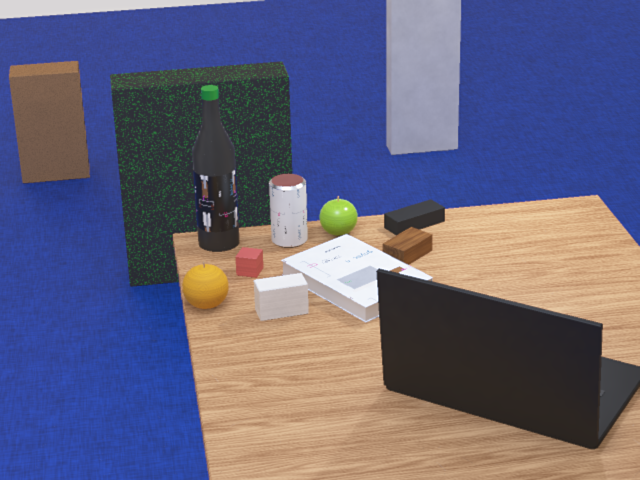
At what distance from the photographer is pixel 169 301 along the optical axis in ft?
13.820

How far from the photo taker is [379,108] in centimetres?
559.1

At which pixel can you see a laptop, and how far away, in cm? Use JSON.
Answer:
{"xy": [500, 360], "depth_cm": 196.1}

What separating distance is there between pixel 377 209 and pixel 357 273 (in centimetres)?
238.2

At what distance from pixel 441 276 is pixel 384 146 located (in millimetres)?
2847

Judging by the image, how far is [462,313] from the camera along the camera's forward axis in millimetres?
1953

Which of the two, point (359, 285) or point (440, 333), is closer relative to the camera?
point (440, 333)

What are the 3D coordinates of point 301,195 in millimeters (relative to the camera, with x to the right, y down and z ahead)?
(-33, -80, 2497)

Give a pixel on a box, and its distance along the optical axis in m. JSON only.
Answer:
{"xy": [414, 217], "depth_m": 2.572}

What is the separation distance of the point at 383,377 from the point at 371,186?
2856 mm

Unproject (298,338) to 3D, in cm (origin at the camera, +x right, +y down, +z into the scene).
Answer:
(-3.5, 15.9, 225.0)

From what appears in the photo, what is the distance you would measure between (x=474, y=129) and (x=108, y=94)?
1.546 m

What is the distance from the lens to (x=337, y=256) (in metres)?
2.439

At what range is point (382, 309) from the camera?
6.652ft

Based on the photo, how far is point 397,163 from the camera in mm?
5098

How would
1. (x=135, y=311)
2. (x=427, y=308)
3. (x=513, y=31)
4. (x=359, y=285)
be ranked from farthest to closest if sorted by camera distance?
1. (x=513, y=31)
2. (x=135, y=311)
3. (x=359, y=285)
4. (x=427, y=308)

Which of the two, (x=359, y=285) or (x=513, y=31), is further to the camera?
(x=513, y=31)

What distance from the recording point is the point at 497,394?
1.996m

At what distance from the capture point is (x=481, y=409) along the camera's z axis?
202.7 cm
